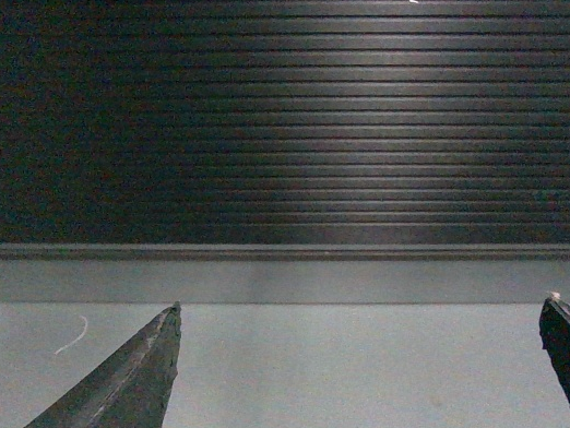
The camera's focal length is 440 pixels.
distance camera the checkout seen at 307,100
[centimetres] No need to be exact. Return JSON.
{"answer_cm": 66}

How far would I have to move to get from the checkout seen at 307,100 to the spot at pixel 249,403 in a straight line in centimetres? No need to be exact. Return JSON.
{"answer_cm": 50}

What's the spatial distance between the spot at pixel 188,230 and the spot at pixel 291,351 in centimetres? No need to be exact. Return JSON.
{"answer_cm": 29}

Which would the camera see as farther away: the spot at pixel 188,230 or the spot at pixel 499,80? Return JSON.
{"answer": "spot at pixel 188,230"}

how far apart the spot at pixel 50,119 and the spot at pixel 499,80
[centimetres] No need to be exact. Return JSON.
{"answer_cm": 68}

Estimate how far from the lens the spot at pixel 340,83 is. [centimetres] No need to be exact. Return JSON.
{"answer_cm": 65}

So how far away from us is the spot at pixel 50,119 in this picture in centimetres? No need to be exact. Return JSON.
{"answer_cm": 69}

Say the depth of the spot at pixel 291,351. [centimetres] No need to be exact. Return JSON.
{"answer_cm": 81}

